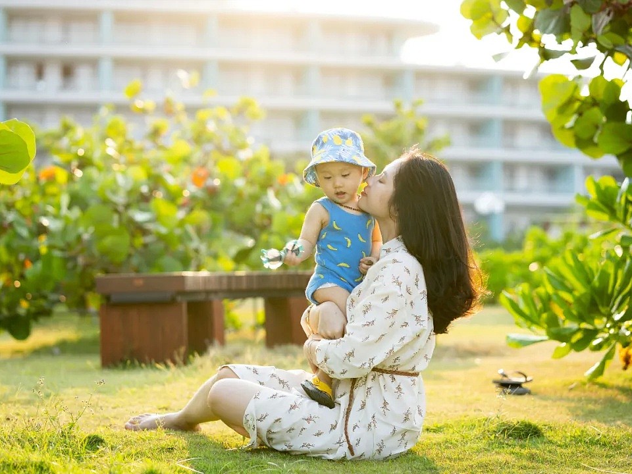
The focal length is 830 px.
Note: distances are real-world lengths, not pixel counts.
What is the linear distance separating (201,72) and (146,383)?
3451 centimetres

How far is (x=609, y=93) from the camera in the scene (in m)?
3.75

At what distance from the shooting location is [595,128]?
392cm

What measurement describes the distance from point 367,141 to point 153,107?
11300 mm

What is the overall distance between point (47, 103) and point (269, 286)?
3205 centimetres

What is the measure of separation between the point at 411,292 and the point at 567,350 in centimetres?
178

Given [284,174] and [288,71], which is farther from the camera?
[288,71]

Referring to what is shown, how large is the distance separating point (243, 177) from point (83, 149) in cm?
147

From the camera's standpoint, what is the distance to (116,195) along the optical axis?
646cm

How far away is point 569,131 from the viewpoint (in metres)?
4.04

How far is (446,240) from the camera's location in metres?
2.78

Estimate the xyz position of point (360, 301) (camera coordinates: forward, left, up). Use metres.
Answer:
(2.74, -0.15, -0.21)

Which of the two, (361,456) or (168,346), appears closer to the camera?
(361,456)

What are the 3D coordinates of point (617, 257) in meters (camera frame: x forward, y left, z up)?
(4.16, -1.50, -0.10)

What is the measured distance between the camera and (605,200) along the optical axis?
429 centimetres

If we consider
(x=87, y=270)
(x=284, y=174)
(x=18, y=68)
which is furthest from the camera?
(x=18, y=68)

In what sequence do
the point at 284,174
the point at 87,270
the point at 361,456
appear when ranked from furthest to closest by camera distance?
the point at 284,174 → the point at 87,270 → the point at 361,456

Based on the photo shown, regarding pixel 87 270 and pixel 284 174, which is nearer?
pixel 87 270

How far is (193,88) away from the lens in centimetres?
3620

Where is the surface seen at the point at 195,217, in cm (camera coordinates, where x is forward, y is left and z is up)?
(663, 96, 15)

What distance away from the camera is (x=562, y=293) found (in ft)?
14.0

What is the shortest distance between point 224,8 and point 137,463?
36.9 m

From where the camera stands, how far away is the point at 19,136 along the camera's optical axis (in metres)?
2.61
